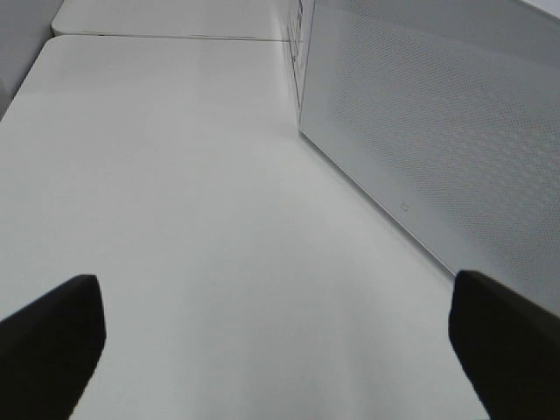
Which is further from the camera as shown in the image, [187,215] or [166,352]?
[187,215]

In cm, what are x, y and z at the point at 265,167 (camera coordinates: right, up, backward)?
(-1.4, 2.6, -48.0)

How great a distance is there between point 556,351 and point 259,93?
1.710 feet

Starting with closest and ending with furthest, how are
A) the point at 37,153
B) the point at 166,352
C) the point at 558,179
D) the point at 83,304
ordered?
the point at 83,304 → the point at 558,179 → the point at 166,352 → the point at 37,153

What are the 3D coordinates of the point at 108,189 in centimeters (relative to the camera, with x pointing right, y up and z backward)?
(-17.5, 0.2, -44.9)

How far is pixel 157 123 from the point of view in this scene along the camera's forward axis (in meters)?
0.522

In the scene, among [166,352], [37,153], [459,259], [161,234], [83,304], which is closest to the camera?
[83,304]

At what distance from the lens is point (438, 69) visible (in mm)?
325

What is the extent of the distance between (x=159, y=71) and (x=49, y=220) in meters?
0.266

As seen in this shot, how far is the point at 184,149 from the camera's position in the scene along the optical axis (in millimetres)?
494

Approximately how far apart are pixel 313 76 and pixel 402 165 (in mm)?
136

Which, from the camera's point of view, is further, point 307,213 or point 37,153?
point 37,153

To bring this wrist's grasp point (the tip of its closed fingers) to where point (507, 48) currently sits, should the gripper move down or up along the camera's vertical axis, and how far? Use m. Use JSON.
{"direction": "up", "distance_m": 0.122}

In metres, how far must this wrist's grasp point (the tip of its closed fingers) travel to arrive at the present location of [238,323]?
0.250

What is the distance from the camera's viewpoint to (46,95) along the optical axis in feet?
1.798

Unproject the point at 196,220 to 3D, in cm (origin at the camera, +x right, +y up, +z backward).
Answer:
(-8.1, -3.0, -42.6)

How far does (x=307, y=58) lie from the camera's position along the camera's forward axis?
0.451 m

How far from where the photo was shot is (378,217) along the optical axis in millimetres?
438

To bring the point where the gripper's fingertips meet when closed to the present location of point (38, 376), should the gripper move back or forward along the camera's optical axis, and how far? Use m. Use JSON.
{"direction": "back", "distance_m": 0.031}

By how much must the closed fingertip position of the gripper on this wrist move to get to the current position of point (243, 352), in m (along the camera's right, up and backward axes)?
(-0.027, -0.095, -0.219)

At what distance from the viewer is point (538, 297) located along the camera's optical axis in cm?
32.6

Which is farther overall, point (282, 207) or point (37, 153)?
point (37, 153)

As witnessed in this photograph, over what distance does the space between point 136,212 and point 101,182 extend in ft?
0.194

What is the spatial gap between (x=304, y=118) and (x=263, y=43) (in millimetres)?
213

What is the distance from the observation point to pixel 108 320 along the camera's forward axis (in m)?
0.353

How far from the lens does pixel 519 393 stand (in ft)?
0.303

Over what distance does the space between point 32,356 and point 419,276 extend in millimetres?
357
